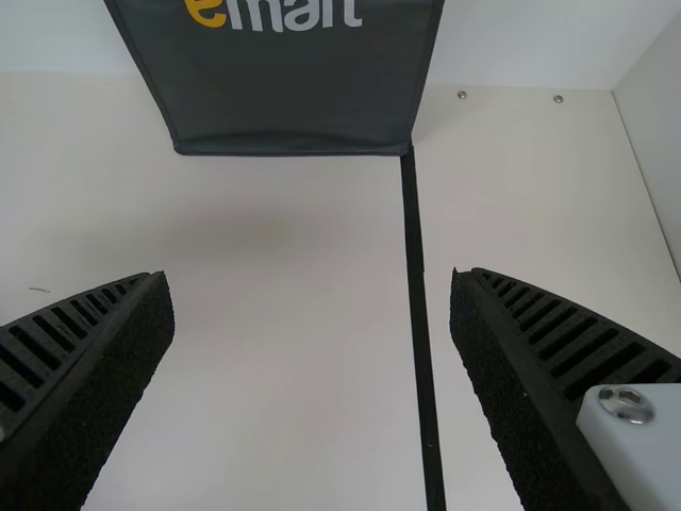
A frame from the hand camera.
true distance the spot at pixel column 56, row 192 to the spot at pixel column 369, row 171 - 379 millimeters.
Distance (the spot at pixel column 396, row 296, the spot at pixel column 311, row 47) - 264 millimeters.
the spot at pixel column 631, row 412 z-depth - 61 millimeters.
the spot at pixel column 62, row 418 depth (from camera) - 68 millimeters.
distant one of the spot at pixel column 369, row 171, the spot at pixel column 311, row 47 - The spot at pixel column 369, row 171.
range to the spot at pixel column 56, row 192 - 495 millimeters.
